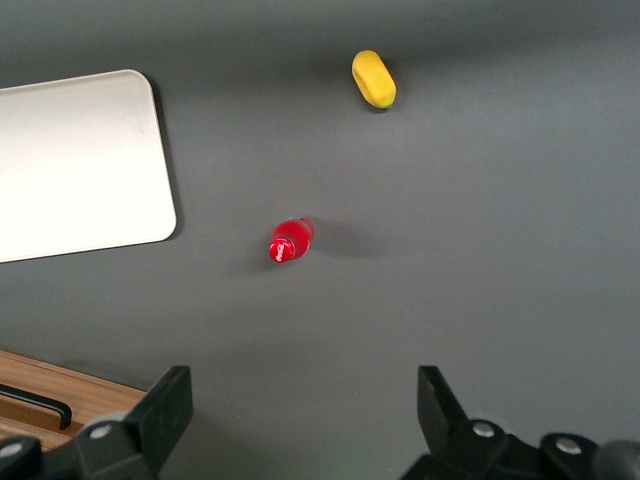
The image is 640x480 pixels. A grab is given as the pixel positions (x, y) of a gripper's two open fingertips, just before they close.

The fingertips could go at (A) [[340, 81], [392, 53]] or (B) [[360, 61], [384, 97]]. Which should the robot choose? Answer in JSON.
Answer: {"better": "A", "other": "too_narrow"}

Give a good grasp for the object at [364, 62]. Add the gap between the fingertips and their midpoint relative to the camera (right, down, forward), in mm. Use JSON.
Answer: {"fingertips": [[354, 92], [391, 69]], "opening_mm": 62, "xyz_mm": [70, -230, 555]}

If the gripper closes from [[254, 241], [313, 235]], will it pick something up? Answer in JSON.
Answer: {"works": true}

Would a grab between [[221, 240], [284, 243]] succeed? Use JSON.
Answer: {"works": false, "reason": "finger_hits_object"}

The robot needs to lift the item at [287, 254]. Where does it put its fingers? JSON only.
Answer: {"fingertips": [[269, 231], [306, 255]]}

